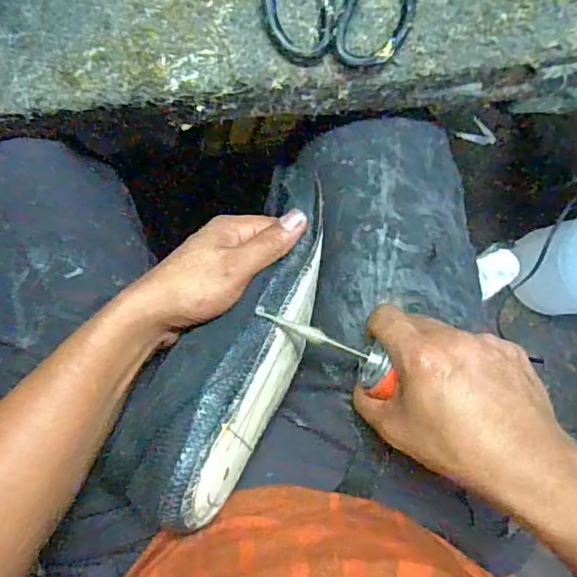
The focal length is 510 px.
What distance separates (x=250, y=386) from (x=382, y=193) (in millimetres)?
183

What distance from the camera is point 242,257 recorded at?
34.4 cm

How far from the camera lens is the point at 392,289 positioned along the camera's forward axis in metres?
0.407

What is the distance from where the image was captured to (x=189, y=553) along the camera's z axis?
0.326 meters

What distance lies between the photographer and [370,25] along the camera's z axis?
0.374m

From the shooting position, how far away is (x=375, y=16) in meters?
0.375

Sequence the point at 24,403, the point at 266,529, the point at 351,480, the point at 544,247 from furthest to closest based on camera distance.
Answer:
the point at 544,247
the point at 351,480
the point at 266,529
the point at 24,403

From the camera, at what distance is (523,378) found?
33.7 cm

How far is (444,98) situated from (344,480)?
0.293m

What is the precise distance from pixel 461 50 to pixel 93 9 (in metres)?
0.260

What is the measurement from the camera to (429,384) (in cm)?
32.3

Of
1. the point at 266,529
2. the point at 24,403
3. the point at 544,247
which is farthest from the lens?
the point at 544,247

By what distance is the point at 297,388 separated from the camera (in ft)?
1.372

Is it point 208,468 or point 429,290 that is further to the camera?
point 429,290

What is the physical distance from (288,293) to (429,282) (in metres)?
0.116

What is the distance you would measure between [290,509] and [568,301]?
710mm

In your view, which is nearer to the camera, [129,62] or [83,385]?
[83,385]

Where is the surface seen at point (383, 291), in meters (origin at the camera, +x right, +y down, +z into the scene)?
(0.070, 0.002, 0.408)

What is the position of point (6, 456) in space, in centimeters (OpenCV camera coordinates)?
(-17.1, 10.3, 28.7)

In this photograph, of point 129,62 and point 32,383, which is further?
point 129,62

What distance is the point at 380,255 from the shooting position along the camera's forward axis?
0.410 m

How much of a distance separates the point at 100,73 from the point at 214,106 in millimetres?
85

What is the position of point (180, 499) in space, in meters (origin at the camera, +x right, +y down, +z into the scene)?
(-0.067, 0.129, 0.303)
